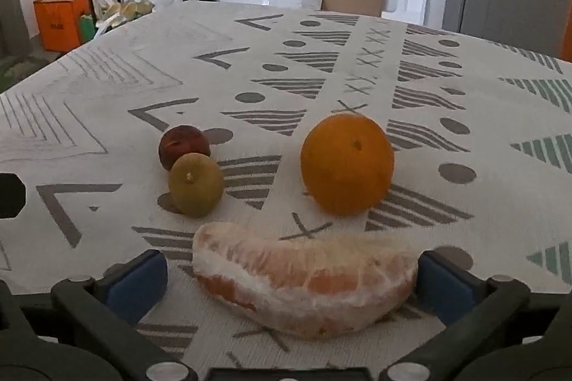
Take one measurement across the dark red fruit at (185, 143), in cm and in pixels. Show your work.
Physical size ~ 2.5 cm
Edges: (158, 153), (205, 136)
Size in the image = sqrt((205 - 158)**2 + (153 - 136)**2) = 50 px
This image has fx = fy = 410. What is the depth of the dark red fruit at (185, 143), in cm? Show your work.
Depth = focal length * physical size / size in the image = 410 * 2.5 / 50 = 20.5 cm
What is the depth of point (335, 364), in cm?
12.7
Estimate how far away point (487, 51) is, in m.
0.323
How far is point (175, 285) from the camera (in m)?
0.153
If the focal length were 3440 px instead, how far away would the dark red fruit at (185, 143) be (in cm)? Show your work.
Depth = focal length * physical size / size in the image = 3440 * 2.5 / 50 = 172.0 cm
